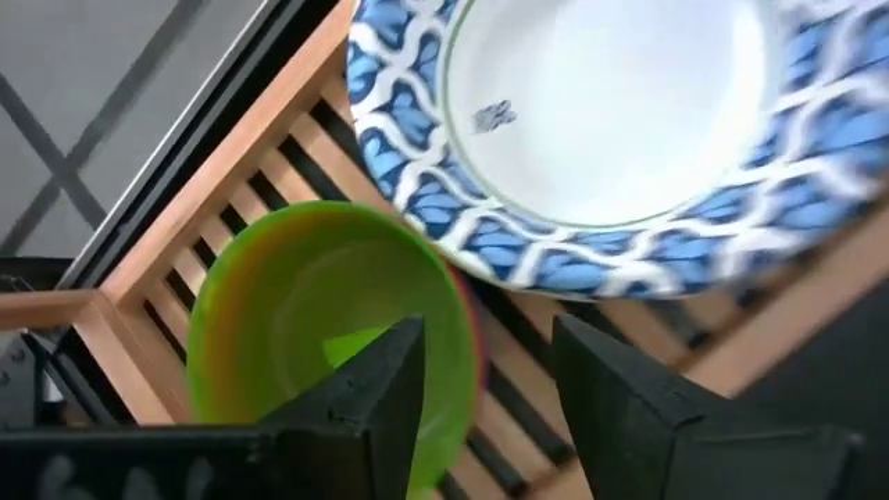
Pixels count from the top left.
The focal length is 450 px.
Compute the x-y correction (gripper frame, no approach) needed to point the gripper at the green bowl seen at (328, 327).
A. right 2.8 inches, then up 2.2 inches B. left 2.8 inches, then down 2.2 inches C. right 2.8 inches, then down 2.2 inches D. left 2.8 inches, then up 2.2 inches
B
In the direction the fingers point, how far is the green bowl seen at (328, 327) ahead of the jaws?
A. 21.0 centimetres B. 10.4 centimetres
B
